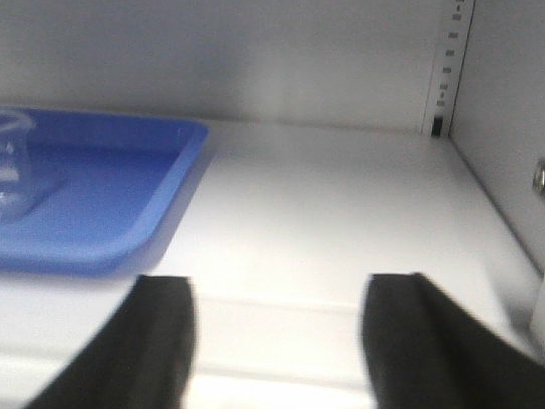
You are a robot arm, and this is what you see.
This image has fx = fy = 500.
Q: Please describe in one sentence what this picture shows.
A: The picture shows a pale shelf inside what appears to be a metal cabinet, with a blue tray-like object holding a clear container on the left and two dark, blurred gripper fingers in the foreground.
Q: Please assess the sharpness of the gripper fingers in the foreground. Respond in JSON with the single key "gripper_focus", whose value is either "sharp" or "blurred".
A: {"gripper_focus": "blurred"}
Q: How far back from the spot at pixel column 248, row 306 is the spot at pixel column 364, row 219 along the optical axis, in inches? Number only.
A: 3.8
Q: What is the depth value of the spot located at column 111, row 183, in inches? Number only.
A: 16.7
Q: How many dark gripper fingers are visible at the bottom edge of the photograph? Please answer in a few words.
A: Two gripper fingers.
